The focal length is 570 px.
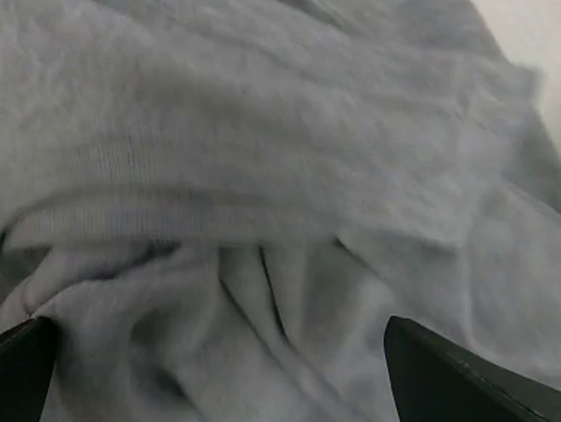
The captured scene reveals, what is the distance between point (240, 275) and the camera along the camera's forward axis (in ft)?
0.495

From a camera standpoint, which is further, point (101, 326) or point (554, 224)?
point (554, 224)

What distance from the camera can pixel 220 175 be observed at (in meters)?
0.128

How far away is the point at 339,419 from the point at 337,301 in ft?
0.125

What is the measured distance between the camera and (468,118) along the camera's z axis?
5.27 inches

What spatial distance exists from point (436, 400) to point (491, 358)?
0.043m

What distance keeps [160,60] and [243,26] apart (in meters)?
0.021

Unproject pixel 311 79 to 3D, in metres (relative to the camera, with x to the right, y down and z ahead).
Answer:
(0.006, -0.029, 0.130)

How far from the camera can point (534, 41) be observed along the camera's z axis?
19.9 centimetres

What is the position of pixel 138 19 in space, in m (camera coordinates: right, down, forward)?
(-0.032, -0.042, 0.128)

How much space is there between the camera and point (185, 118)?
125mm

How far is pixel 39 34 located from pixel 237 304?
0.084 metres

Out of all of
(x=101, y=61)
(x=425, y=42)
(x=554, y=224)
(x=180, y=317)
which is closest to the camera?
(x=101, y=61)

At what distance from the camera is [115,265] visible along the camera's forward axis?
137 millimetres

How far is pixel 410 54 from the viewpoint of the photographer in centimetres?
13.3

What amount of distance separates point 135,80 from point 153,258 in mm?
42

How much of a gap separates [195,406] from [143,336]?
3.0 centimetres

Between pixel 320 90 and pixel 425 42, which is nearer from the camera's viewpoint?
pixel 320 90

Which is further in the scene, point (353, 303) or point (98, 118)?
point (353, 303)

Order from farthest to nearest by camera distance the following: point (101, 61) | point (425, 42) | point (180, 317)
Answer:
point (425, 42) > point (180, 317) > point (101, 61)

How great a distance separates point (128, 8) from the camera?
5.06 inches

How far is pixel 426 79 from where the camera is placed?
0.432 ft

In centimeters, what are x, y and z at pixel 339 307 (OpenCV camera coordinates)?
(1.6, 2.7, 16.1)
